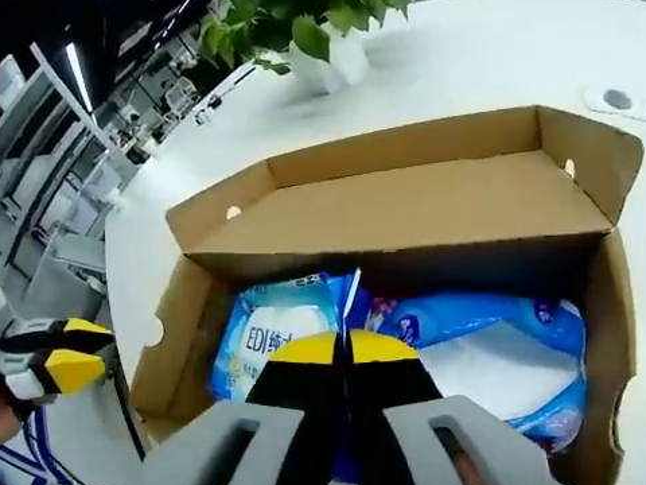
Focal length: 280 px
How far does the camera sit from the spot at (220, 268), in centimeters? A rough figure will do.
About 23 centimeters
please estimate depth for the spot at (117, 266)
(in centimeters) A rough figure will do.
About 62 centimeters
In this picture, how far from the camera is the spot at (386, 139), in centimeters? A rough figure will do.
About 25 centimeters
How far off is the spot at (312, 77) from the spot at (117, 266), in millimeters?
About 674 millimeters
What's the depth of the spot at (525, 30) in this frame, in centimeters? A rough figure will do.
About 29 centimeters
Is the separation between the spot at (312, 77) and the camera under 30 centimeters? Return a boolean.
False
